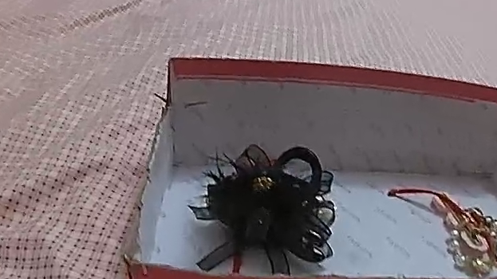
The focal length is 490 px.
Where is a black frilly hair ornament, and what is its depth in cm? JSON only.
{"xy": [266, 205], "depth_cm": 27.9}
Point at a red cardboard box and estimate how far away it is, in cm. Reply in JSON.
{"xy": [381, 129], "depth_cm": 36.4}
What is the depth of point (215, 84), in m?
0.337
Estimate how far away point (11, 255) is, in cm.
27.3
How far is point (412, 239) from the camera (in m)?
0.319
